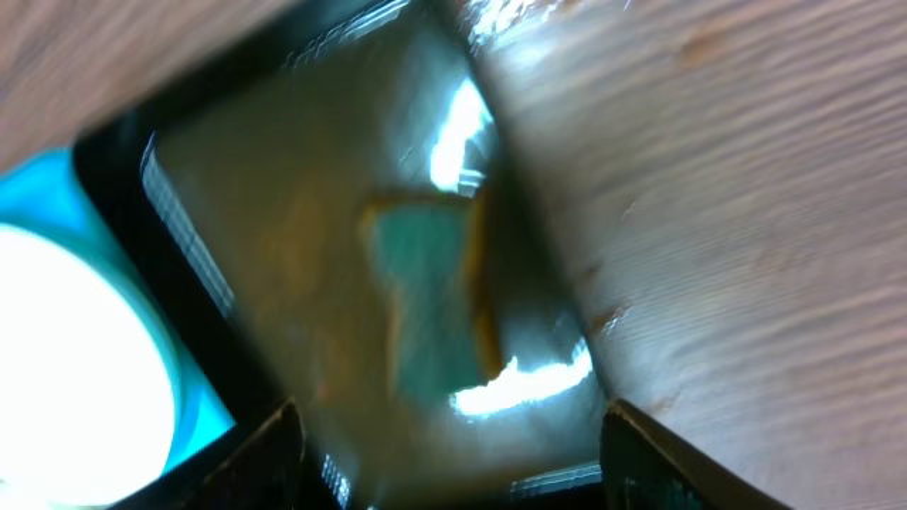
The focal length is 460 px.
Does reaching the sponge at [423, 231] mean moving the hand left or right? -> left
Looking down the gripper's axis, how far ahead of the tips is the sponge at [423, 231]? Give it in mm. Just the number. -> 134
